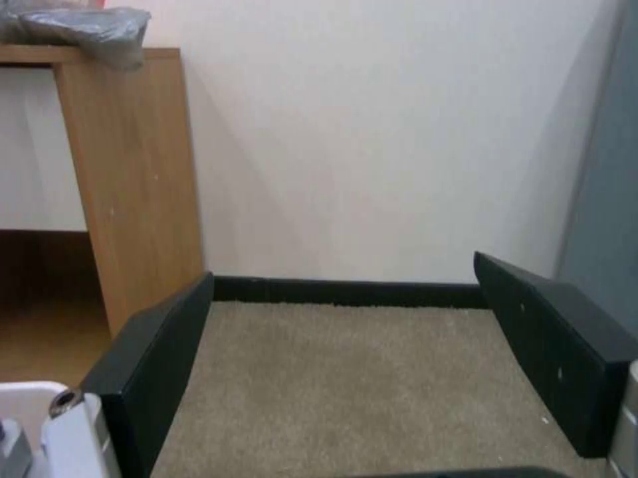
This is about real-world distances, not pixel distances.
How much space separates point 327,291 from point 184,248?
0.345 metres

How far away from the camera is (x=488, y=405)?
62.0 cm

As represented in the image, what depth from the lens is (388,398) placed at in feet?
2.068

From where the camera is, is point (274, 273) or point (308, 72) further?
point (274, 273)

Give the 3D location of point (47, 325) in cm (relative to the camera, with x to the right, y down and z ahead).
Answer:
(-52.6, 12.4, 61.9)

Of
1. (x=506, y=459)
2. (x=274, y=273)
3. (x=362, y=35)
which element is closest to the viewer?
(x=506, y=459)

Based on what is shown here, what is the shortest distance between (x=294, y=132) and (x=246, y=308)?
35.0 cm

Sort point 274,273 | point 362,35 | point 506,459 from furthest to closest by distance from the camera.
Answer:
point 274,273
point 362,35
point 506,459

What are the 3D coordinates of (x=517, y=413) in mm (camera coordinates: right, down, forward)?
(378, 248, 608)

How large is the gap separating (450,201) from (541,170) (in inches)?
8.07

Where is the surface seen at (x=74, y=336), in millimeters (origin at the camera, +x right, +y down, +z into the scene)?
(-458, 134, 597)

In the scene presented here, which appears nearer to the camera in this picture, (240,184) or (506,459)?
(506,459)

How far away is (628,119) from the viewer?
557mm

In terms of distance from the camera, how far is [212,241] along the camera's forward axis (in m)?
0.794

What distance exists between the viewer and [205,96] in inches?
27.10

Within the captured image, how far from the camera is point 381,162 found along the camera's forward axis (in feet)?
2.370

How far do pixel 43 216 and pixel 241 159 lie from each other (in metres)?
0.382

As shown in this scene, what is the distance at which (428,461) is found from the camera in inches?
21.19

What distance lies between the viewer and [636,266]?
0.532m

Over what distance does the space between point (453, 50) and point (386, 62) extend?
13.6 centimetres

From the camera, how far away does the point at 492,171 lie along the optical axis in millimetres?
723

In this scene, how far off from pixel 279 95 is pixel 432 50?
32.2 cm
